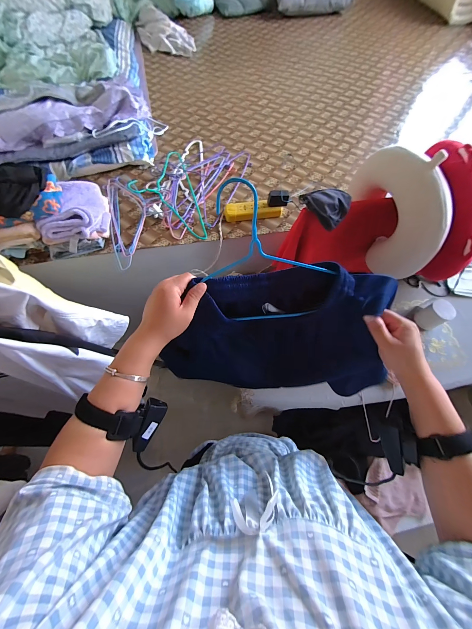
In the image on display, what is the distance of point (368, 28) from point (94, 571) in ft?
8.985

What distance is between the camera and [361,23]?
1.681m

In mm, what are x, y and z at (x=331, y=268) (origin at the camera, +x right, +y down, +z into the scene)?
(136, -65, 349)

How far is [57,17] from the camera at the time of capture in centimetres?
124.5

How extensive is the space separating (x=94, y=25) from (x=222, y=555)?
232.1 centimetres

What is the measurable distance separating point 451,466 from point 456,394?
0.970 m

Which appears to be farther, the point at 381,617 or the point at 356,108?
the point at 356,108

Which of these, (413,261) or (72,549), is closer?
(72,549)

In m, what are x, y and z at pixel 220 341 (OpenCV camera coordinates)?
(-0.026, 0.045, 0.420)

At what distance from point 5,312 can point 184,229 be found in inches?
22.88

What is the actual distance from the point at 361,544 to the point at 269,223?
33.25 inches

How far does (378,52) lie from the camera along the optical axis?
4.902 ft

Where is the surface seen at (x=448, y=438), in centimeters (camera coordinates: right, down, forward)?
(26.3, 15.4, 30.6)

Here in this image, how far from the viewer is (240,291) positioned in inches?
15.61

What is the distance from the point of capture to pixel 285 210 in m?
0.907

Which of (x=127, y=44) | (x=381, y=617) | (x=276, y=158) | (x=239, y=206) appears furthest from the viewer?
(x=127, y=44)

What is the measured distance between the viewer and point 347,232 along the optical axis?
2.196 ft

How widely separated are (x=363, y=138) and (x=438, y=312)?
0.830m

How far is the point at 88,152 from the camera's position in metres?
0.954

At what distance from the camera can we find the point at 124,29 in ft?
4.845

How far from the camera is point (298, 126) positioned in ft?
3.764

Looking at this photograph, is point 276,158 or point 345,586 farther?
point 276,158

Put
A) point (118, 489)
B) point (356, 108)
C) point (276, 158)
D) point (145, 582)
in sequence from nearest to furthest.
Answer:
point (145, 582) → point (118, 489) → point (276, 158) → point (356, 108)
